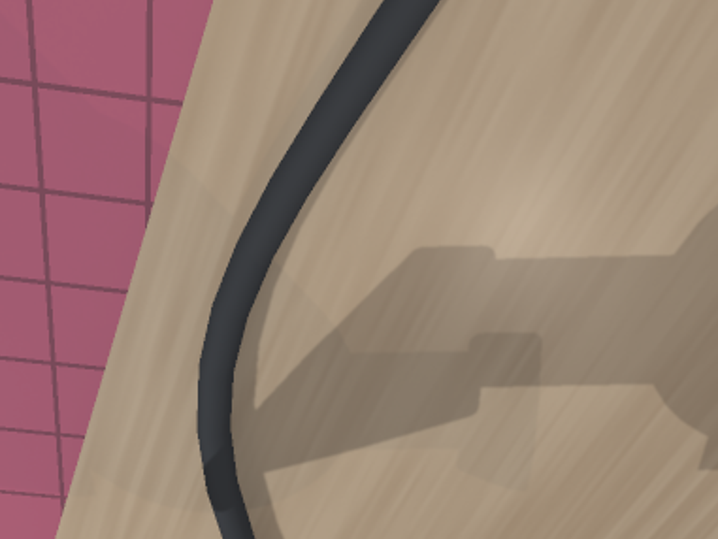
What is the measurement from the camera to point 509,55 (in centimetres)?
12.2

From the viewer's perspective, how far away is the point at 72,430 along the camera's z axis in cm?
15.4

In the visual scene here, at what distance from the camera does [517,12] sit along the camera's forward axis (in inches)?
4.70

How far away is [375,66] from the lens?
0.115 meters

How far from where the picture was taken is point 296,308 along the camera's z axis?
0.142 m

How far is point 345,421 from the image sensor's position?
155 mm

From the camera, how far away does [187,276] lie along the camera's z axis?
13.8 cm
